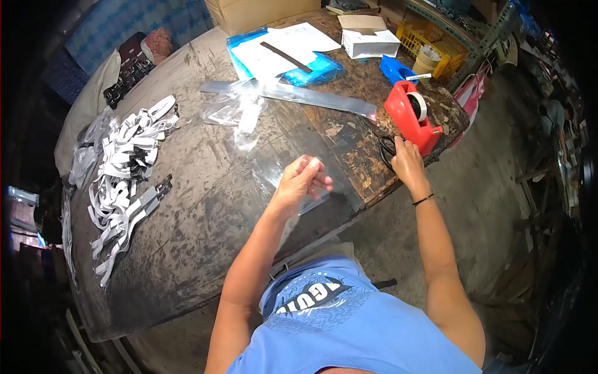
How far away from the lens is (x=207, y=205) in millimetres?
479

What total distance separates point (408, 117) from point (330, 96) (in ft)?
0.809

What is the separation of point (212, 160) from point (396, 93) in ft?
1.857

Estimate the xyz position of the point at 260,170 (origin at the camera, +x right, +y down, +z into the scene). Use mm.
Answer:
(-108, -54, 499)

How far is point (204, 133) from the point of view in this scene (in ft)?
1.772

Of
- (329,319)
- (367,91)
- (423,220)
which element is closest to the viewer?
(329,319)

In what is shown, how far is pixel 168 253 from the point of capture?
0.445 m

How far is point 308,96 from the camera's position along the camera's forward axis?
549 mm

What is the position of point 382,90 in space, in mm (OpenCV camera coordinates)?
(272, -334, 538)

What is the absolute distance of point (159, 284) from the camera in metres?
0.417

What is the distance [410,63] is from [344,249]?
797mm

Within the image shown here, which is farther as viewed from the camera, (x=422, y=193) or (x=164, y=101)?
(x=164, y=101)

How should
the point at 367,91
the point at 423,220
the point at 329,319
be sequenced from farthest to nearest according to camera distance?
the point at 367,91 > the point at 423,220 > the point at 329,319

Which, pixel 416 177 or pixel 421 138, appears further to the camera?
pixel 421 138

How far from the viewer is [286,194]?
0.340 meters

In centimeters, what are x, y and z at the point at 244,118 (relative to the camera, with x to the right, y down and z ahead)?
(-17.1, -21.9, 53.5)

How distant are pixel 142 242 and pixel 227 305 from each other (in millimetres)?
426

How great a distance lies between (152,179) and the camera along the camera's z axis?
515mm

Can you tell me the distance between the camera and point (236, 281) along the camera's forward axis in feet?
1.025

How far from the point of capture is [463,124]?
48.8 centimetres

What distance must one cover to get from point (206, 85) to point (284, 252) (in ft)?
2.116

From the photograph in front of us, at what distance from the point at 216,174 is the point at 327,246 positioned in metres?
0.376

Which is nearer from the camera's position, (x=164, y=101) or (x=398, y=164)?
(x=398, y=164)
